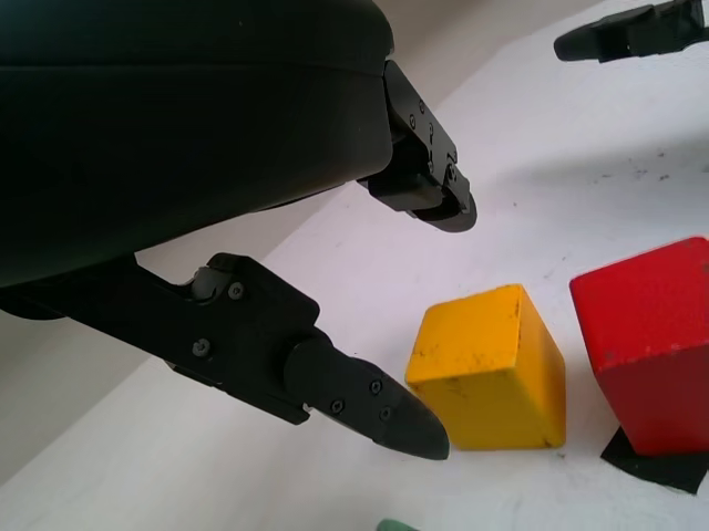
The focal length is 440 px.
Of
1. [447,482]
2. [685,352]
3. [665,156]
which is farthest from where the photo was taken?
[665,156]

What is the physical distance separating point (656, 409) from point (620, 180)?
168 millimetres

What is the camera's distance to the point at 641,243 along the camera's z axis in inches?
8.26

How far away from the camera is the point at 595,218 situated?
240 millimetres

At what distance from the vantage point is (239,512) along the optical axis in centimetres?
22.7

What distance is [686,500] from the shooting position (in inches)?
5.24

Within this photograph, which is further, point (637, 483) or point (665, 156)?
point (665, 156)

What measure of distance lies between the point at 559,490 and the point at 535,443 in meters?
0.02

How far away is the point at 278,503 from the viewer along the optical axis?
0.712ft

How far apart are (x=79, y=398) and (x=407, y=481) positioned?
1.553ft

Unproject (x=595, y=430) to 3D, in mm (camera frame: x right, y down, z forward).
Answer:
(91, 64, 161)

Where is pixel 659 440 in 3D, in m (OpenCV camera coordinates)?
(0.098, 0.057, 0.137)

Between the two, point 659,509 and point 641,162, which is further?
point 641,162

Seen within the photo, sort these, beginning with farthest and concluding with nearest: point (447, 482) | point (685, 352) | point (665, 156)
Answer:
point (665, 156), point (447, 482), point (685, 352)

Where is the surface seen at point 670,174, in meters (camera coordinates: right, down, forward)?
(0.173, -0.048, 0.235)

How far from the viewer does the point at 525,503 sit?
6.14 inches

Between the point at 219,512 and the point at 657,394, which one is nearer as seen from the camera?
the point at 657,394

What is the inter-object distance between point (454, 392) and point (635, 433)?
5.8cm

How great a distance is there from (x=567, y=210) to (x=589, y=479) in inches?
6.24

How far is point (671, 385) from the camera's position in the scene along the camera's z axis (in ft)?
0.40

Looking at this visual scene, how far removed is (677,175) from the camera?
23.1 cm

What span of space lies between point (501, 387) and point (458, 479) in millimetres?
53

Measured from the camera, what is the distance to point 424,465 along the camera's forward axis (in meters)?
0.19
